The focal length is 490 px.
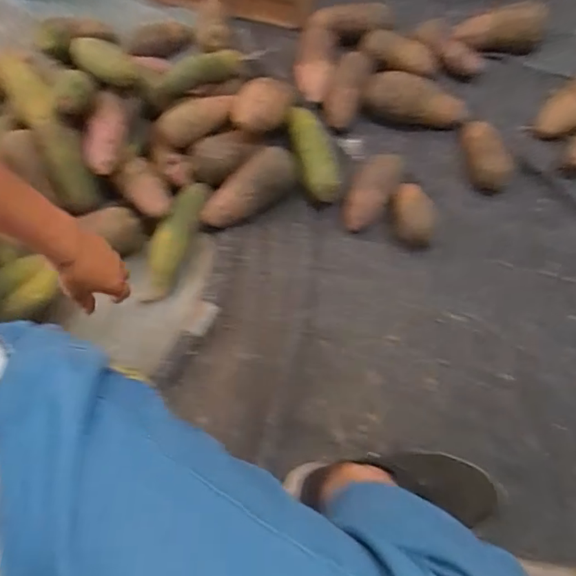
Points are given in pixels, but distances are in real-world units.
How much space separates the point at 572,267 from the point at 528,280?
0.067 metres

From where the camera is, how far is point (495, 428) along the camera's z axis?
62.6cm

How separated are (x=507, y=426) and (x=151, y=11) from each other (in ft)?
3.435

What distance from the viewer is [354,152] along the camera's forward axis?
84.2 centimetres

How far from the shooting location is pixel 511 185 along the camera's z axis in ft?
2.612

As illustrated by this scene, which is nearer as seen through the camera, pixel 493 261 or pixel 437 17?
pixel 493 261

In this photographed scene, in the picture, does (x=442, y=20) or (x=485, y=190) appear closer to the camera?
(x=485, y=190)

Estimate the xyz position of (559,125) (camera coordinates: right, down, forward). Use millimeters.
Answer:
(453, -272, 824)

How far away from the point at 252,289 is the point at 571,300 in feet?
1.501

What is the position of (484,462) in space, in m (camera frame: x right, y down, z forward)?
(0.242, 0.216, 0.609)

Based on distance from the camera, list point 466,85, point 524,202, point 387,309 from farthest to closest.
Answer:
point 466,85 → point 524,202 → point 387,309

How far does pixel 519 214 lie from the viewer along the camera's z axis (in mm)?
776

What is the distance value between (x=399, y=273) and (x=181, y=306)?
32.9cm

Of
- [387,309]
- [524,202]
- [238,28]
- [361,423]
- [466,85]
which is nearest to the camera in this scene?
[361,423]

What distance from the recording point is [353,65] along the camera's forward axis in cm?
86.3

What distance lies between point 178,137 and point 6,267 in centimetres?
33.2

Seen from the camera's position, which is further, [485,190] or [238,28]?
[238,28]

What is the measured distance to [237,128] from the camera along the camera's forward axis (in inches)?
31.70

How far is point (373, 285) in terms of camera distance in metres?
0.735

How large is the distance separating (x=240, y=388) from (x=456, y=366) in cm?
29.3

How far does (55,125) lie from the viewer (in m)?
0.737

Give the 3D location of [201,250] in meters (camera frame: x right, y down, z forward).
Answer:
(-0.133, -0.058, 0.756)

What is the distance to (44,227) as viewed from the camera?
1.480 ft
